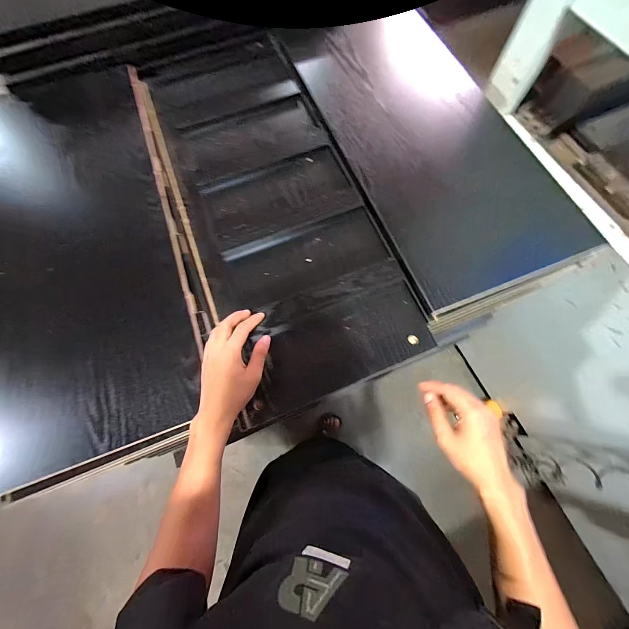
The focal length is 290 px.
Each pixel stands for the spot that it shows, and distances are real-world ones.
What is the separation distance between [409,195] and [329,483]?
540 millimetres

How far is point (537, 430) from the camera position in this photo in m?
1.119

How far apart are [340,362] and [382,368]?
0.072 meters

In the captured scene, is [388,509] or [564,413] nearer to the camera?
[388,509]

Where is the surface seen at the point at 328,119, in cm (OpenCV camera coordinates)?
(3.1, -44.0, 65.1)

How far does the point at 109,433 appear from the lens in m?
0.434

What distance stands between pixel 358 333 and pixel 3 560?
72.25 inches

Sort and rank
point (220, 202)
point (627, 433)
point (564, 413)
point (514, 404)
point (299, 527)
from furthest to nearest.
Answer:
point (514, 404) > point (564, 413) > point (627, 433) > point (220, 202) > point (299, 527)

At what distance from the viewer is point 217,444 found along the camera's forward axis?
37.7cm

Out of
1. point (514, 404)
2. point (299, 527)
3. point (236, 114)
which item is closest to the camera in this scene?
point (299, 527)

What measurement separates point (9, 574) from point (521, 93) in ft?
8.206

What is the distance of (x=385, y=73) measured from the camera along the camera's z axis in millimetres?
668

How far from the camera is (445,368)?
1419mm

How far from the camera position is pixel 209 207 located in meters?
0.597

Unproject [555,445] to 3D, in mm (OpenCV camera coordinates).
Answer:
(871, 475, 1050)

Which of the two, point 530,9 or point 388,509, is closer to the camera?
point 388,509

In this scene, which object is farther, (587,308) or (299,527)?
(587,308)

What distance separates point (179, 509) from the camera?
1.134 feet

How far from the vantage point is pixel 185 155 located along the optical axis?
0.633 meters

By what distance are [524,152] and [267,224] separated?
0.549 m

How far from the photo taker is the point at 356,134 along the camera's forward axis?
2.039 ft

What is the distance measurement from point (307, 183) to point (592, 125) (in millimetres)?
696

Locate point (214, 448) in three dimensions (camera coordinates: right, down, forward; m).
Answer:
(-0.130, 0.174, 0.374)
